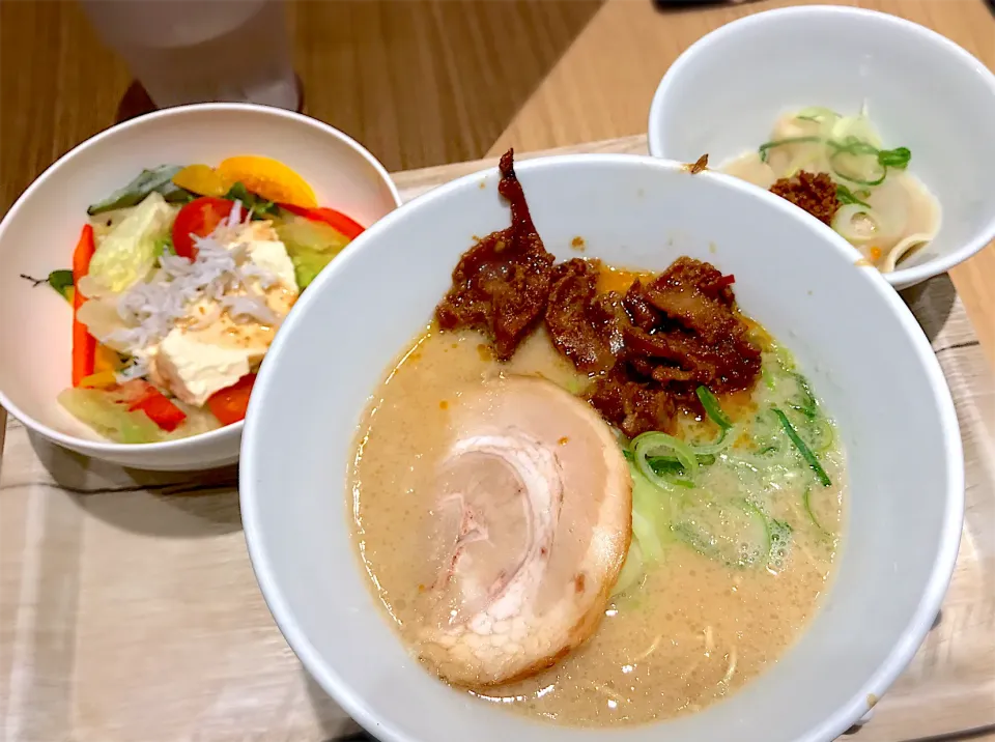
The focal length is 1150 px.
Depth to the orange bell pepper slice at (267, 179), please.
42.5 centimetres
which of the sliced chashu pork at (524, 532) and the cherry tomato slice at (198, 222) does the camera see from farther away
the cherry tomato slice
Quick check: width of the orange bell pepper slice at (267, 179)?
1.5 centimetres
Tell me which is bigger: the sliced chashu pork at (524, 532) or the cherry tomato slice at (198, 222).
the sliced chashu pork
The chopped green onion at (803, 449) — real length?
2.5 centimetres
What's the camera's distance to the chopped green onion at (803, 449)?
30.9 centimetres
